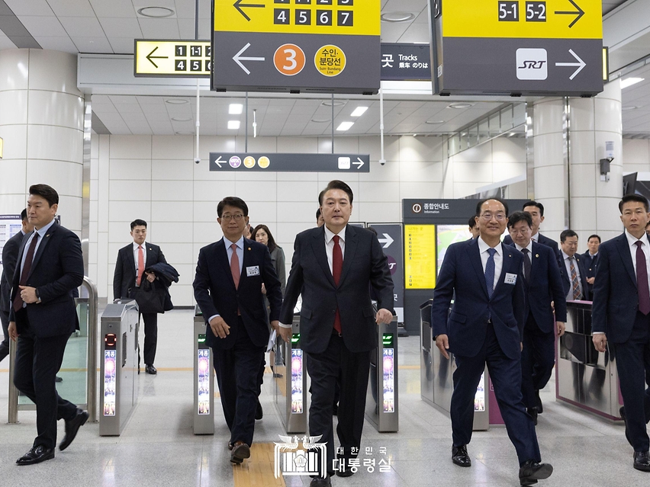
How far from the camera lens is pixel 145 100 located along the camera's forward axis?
13.6 meters

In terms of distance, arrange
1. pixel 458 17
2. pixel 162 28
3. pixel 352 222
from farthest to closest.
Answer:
1. pixel 352 222
2. pixel 162 28
3. pixel 458 17

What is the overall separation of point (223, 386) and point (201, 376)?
0.67 metres

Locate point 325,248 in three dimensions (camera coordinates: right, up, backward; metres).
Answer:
(0.00, -0.03, -3.55)

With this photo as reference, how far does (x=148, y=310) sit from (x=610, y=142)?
27.3ft

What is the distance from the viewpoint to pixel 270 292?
4.19 meters

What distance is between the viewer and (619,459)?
13.2 ft

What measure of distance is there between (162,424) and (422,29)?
7226mm

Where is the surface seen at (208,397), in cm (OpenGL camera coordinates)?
(-86, -114, -472)

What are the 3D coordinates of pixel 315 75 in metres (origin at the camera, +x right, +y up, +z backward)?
(-0.07, 1.25, -4.72)

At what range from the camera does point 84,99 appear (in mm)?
10904

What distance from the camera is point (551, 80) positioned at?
4.68m

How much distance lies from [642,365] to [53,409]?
368cm

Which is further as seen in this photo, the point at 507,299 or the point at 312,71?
the point at 312,71

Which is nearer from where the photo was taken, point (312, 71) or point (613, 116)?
point (312, 71)

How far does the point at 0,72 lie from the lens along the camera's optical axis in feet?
33.8

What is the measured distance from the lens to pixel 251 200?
707 inches

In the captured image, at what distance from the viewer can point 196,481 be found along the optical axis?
142 inches

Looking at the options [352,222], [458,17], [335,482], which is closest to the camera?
[335,482]

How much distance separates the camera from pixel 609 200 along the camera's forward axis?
436 inches

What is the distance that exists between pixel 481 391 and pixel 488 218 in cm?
180

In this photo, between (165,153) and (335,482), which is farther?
(165,153)

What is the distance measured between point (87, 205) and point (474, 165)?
10551mm
